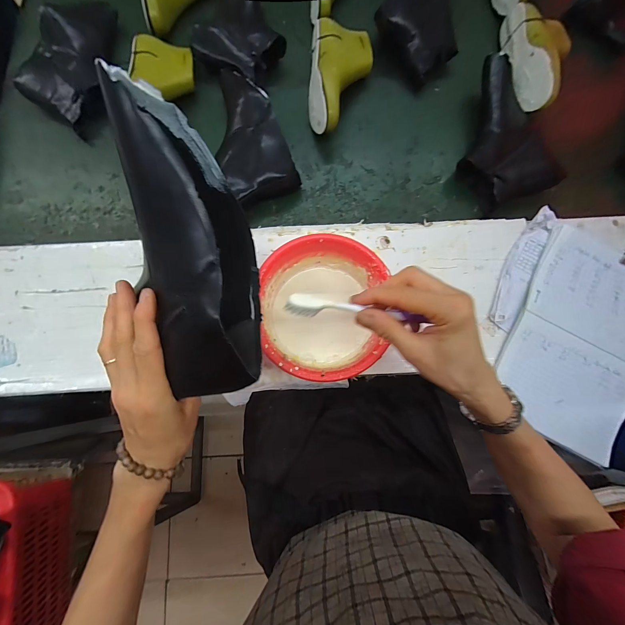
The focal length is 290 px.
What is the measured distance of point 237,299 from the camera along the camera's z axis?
0.28 metres

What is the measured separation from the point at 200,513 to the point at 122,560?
988 millimetres

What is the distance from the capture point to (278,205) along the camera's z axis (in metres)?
0.52

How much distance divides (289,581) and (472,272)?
459 millimetres

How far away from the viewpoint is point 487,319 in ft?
1.49

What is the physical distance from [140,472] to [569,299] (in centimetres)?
60.3

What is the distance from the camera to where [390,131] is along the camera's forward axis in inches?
21.24

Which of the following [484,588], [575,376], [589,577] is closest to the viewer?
[484,588]

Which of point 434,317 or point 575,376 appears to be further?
point 575,376

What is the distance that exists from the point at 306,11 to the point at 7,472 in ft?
3.40

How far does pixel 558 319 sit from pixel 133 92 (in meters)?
0.58

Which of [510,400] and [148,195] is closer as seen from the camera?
[148,195]

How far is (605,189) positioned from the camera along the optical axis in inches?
20.86

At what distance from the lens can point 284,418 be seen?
47.9 cm

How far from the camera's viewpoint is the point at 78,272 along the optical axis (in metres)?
0.45

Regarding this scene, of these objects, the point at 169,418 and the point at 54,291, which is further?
the point at 54,291

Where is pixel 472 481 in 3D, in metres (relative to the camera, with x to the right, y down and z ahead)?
(0.279, 0.295, 0.505)

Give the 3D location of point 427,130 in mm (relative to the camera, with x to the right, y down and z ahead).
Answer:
(219, -347, 552)

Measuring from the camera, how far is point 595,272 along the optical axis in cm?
45.7

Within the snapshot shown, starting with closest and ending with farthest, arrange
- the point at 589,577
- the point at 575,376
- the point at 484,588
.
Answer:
the point at 484,588 < the point at 589,577 < the point at 575,376

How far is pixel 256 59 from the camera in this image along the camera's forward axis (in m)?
0.54

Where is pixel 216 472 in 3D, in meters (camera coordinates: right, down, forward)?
(-0.373, 0.616, 1.100)

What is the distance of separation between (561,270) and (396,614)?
50.4 cm
